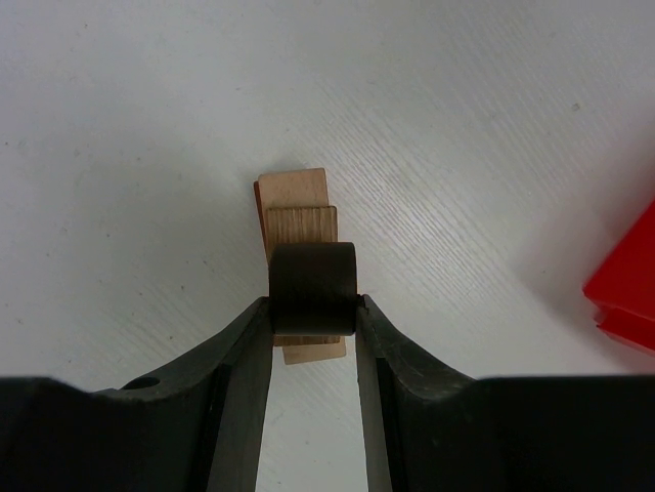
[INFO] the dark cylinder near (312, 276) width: 30 mm.
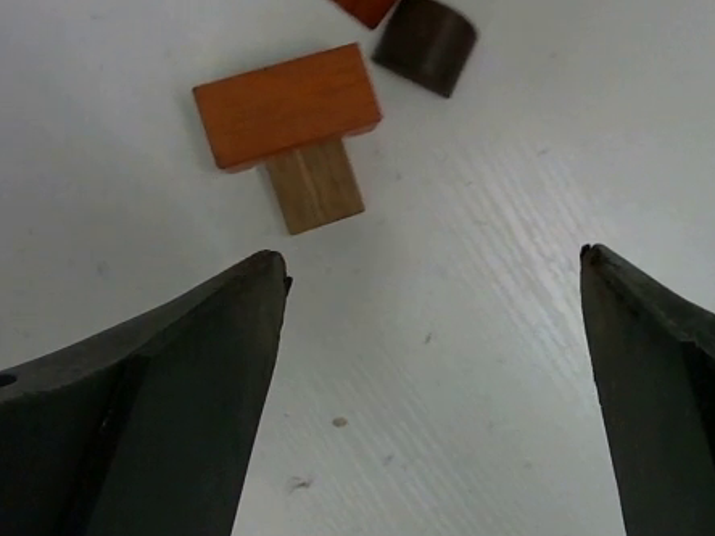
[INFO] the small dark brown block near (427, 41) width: 34 mm.
